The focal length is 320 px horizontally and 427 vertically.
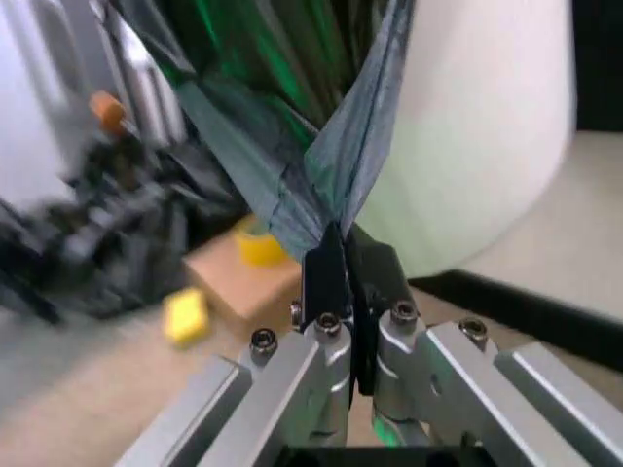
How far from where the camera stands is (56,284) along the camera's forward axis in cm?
74.7

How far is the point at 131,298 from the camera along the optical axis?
2.334ft

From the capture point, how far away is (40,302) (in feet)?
2.438

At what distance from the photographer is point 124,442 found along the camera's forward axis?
1.446 feet

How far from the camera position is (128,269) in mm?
725

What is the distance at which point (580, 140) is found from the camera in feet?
1.087

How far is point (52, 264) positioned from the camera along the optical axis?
0.756 metres

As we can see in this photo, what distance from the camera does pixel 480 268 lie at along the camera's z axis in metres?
0.463

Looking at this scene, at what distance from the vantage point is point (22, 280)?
2.418 feet
